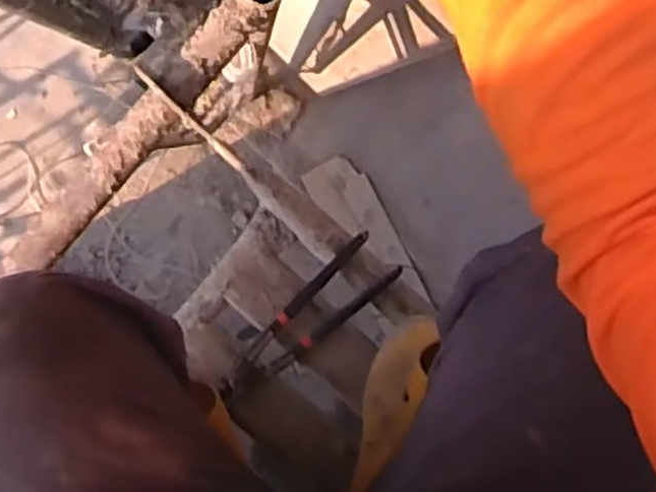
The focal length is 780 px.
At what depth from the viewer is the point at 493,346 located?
1.689ft

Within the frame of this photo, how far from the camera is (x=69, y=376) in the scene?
46.2 cm

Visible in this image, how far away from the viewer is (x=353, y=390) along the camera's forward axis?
0.807 m

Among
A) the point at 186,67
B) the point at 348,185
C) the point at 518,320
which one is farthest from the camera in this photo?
the point at 348,185

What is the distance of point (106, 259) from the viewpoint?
9.251 ft

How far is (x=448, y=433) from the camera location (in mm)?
530

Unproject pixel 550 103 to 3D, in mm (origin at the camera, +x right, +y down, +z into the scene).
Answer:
(88, -57, 313)

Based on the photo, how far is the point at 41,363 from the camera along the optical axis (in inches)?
17.91

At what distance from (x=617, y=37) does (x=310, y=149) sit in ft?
7.678

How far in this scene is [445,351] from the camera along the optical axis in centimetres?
55.0

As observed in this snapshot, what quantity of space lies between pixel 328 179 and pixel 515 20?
233.2 centimetres

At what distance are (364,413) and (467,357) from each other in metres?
0.279

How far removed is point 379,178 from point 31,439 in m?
2.174

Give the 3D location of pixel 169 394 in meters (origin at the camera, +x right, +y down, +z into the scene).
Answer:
(-0.109, 0.103, 0.529)

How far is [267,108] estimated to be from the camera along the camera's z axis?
2524 millimetres

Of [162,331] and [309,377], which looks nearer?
[162,331]

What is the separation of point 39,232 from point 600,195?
23.36 inches

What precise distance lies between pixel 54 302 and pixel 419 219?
2.141 meters

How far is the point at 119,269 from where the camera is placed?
111.97 inches

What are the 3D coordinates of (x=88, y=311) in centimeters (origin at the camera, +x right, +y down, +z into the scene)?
(-15.2, 4.2, 48.6)

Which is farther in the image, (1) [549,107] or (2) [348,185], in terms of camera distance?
(2) [348,185]

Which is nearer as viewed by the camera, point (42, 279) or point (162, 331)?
point (42, 279)

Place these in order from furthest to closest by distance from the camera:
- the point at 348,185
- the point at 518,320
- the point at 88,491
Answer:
1. the point at 348,185
2. the point at 518,320
3. the point at 88,491
